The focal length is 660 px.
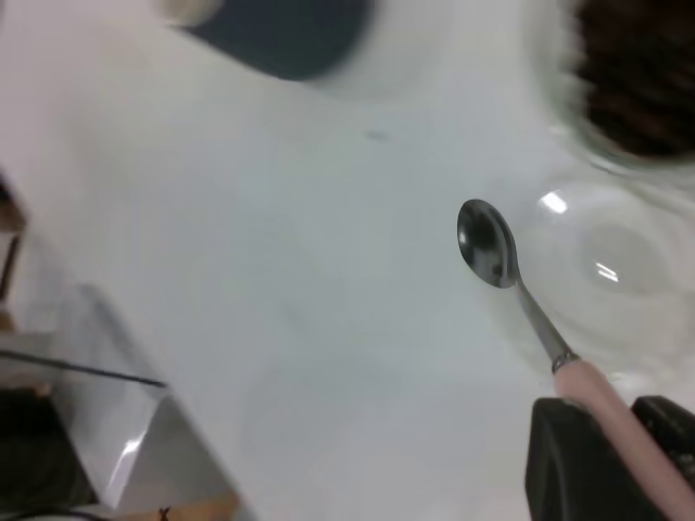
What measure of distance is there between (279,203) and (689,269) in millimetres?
241

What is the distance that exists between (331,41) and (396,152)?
0.223 feet

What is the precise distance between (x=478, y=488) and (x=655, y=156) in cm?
17.8

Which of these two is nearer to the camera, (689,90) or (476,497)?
(689,90)

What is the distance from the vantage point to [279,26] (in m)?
0.324

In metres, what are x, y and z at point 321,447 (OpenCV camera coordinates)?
(-0.011, 0.103, 0.376)

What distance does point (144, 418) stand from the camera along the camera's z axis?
45.80 inches

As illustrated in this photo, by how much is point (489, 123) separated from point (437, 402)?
13.4cm

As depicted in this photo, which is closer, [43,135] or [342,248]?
[342,248]

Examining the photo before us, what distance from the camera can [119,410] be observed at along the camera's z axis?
1.228 meters

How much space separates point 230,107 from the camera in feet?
1.491

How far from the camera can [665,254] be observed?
0.247 metres

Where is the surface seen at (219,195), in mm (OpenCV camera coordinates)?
(-85, -49, 460)

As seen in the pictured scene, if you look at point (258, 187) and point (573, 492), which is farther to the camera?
point (258, 187)

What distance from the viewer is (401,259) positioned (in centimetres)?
33.9

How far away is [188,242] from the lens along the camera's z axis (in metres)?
0.487

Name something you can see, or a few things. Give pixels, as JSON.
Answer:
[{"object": "pink spoon", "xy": [519, 292]}]

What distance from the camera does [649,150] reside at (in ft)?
0.610
